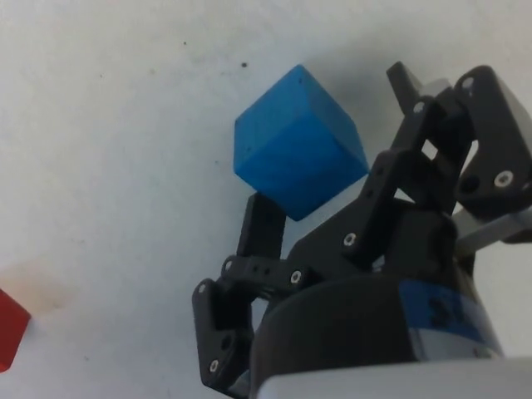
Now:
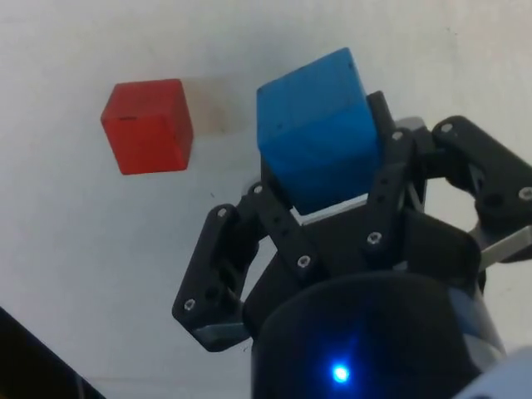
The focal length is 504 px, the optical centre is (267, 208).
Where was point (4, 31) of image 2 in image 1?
out of view
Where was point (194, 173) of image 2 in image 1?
[56, 346]
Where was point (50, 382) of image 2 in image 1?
out of view
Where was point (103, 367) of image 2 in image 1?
out of view
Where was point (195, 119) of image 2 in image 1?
[22, 303]
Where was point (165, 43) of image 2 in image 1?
out of view
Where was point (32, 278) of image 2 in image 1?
out of view
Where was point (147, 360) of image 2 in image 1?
out of view
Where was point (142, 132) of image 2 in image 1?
out of view
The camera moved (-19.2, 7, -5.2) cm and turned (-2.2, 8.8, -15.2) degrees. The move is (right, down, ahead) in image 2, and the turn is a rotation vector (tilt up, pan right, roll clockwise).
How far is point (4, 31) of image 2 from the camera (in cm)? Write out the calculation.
In image 1: out of view, so can't triangulate
Depth ~ 35.6 cm
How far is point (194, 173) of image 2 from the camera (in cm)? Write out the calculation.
In image 1: (56, 346)
Lens distortion: small
With the camera's turn undone = (56, 346) rotated by (2.2, -8.8, 15.2) degrees = (-69, 261)
Parallax in x = -69 - 194 = -263 px
Pixels from centre = -69 - 267 = -336 px
Depth = (focal length * move right - pixels from centre * move ahead) / parallax = (504 * (-19.2) - (-336) * (-5.2)) / (-263) = (-9676.8 - 1747.2) / (-263) = -11424 / (-263) = 43.4 cm
